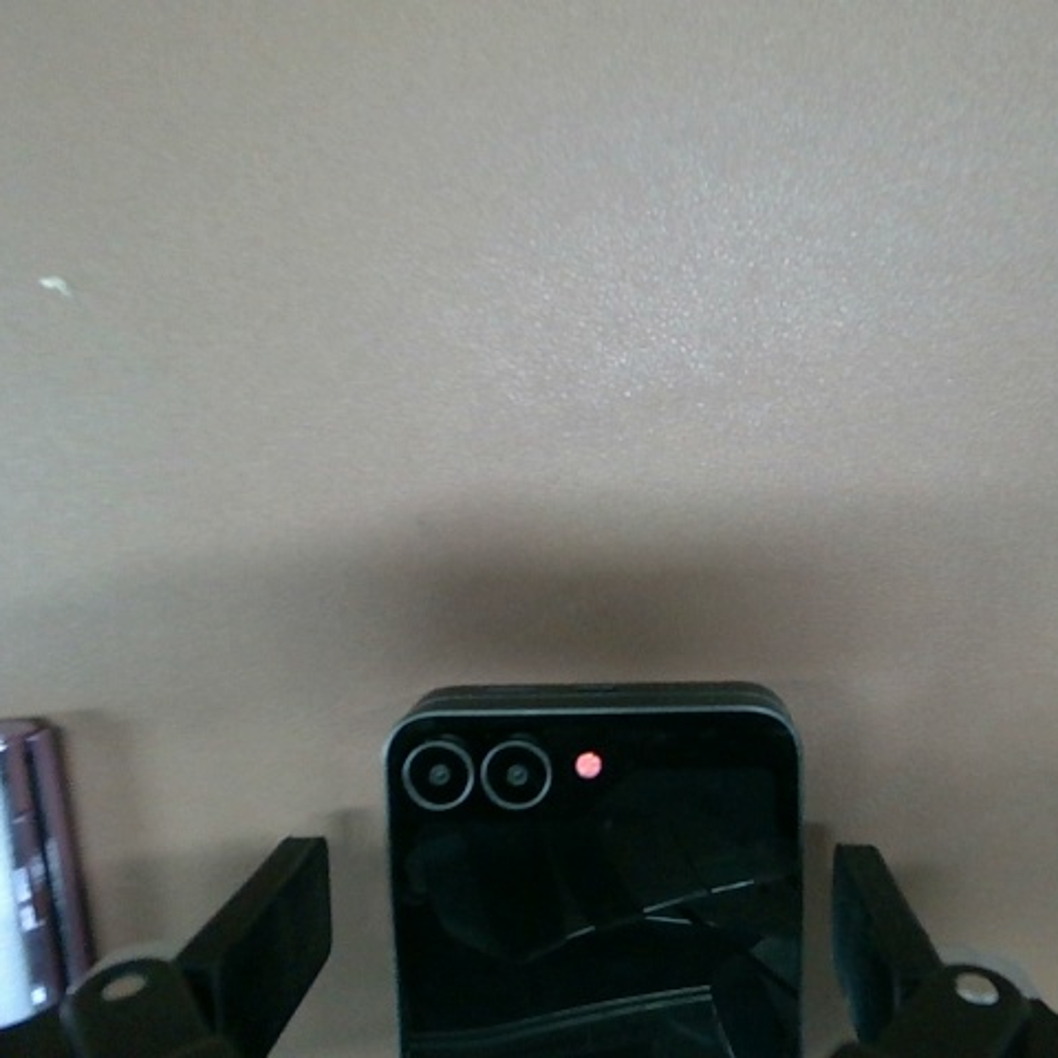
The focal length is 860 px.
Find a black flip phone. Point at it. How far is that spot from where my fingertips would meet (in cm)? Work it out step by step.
Where the fingertips would meet: pixel (583, 861), depth ≈ 16.4 cm
Black flip phone: pixel (598, 838), depth ≈ 14.5 cm
Ahead = object depth − fingertip depth = 14.5 − 16.4 = -1.9 cm
Right of the fingertips ≈ 0.4 cm
Down from the fingertips ≈ -1.1 cm
Distance = √(ahead² + right² + down²) = √((-1.9)² + 0.4² + (-1.1)²) = 2.2 cm
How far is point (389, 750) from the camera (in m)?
0.14
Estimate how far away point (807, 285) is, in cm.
14.9
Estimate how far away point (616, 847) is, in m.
0.15
